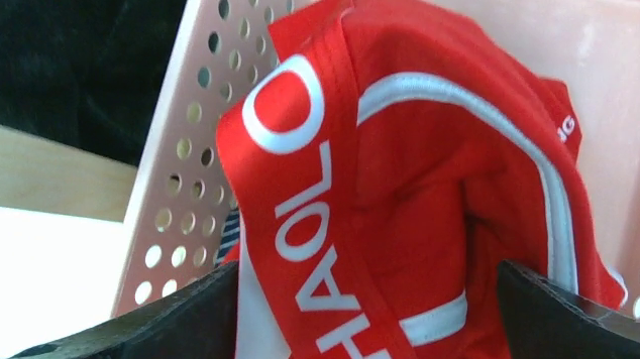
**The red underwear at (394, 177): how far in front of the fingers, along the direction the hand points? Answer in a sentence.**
The forward distance from the fingertips along the tool axis to the red underwear at (394, 177) is 1.2 cm.

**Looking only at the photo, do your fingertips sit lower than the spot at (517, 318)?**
No.

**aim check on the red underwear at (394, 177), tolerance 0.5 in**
No.

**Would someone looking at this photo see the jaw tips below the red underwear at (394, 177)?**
Yes.

